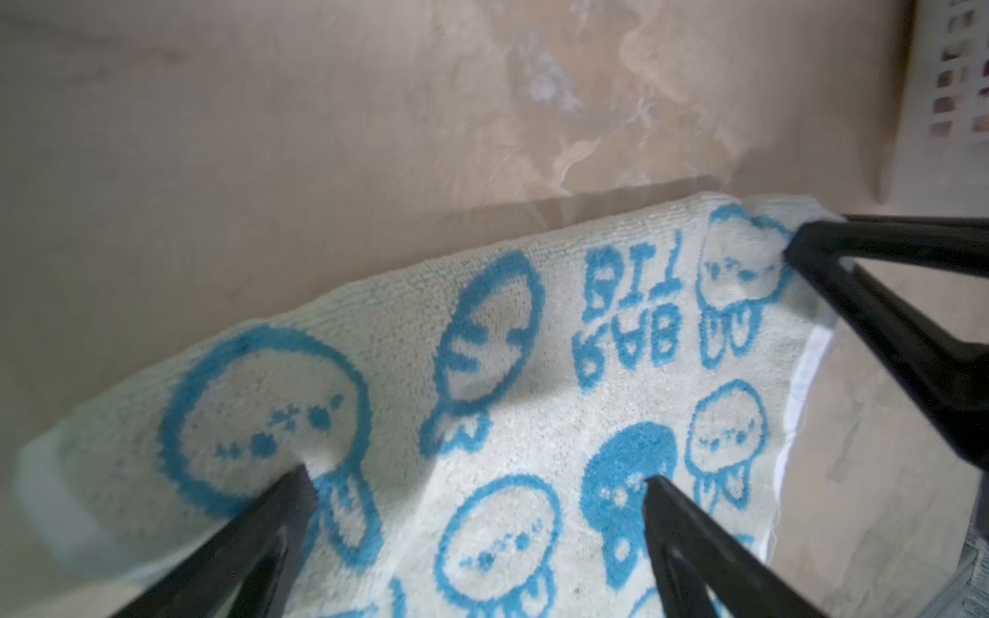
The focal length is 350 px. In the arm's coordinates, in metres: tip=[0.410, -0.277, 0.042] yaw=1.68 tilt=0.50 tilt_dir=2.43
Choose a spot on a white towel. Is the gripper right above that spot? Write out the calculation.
White towel: pixel (479, 393)
Where the gripper would land: (452, 461)
Error right in the image ≈ 0.009 m
Error up in the image ≈ 0.020 m
Image right, in the arm's axes = (cos(yaw), sin(yaw)) = (cos(1.68), sin(1.68)) = (-0.109, 0.994)
Image up, in the arm's axes = (-sin(yaw), cos(yaw)) = (-0.994, -0.109)
Move = error right × image right + error up × image up = 0.009 × (-0.109, 0.994) + 0.020 × (-0.994, -0.109) = (-0.021, 0.007) m
New position = tip + move = (0.410, -0.277) + (-0.021, 0.007) = (0.389, -0.270) m
Distance to move = √((-0.021)² + 0.007²) = 0.022 m
Lined up (within 0.02 m)? 0.022 ≥ 0.02, so no
